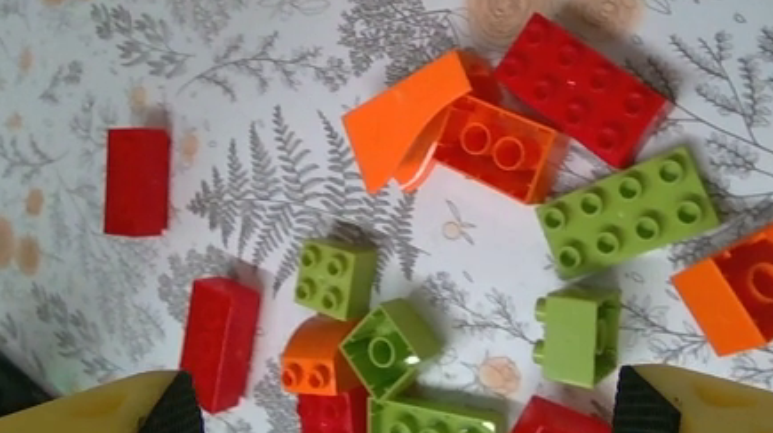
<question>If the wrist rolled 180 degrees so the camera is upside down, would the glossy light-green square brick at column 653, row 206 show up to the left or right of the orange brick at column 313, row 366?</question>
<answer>left</answer>
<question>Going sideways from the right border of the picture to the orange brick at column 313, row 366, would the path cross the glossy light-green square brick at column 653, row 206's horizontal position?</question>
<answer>yes</answer>
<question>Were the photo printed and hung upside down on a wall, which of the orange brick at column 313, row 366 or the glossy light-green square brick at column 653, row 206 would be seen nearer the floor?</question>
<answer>the glossy light-green square brick</answer>
